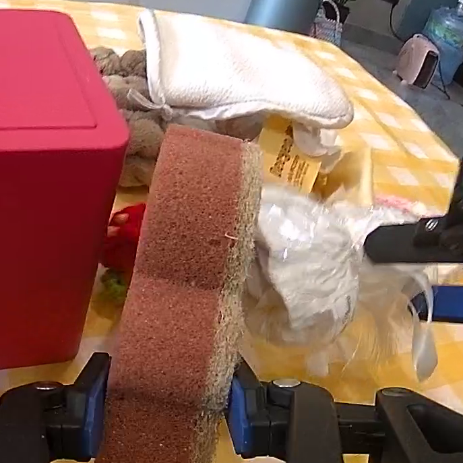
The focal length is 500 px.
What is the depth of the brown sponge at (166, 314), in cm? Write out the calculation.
Actual span: about 3.1 cm
Endpoints: (125, 306), (242, 330)
Span in the image = sqrt((242 - 125)^2 + (330 - 306)^2) = 119 px
Depth = focal length * actual span / span in the image = 500 * 3.1 / 119 = 13.0 cm
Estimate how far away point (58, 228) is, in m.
0.158
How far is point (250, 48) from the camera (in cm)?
33.8
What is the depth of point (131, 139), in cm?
28.5
